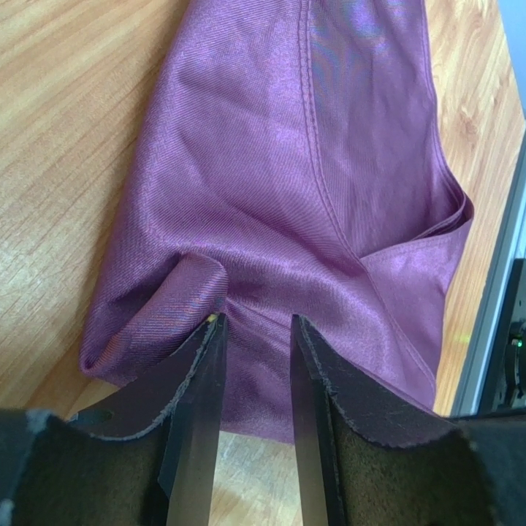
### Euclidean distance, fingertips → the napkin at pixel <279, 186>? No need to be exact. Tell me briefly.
Approximately 7 centimeters.

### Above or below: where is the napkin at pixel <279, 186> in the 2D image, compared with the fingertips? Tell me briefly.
In the 2D image, the napkin at pixel <279, 186> is above the fingertips.

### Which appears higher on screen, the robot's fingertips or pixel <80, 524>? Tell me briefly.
In the photo, the robot's fingertips appear higher than pixel <80, 524>.

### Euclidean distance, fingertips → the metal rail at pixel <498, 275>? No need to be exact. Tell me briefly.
Approximately 36 centimeters.

